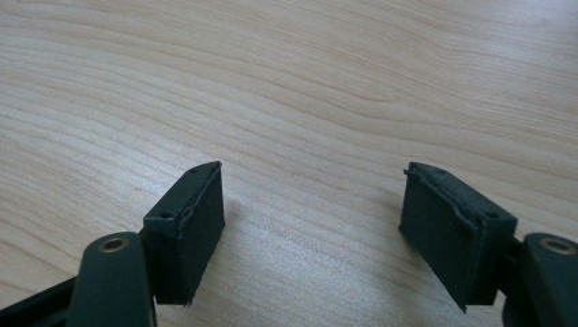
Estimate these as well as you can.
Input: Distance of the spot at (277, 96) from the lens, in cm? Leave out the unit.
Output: 13.5
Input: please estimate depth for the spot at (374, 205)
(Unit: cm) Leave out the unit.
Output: 10.9
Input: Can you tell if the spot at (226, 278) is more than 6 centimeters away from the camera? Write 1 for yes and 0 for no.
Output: 1
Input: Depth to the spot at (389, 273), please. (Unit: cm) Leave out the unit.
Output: 9.7
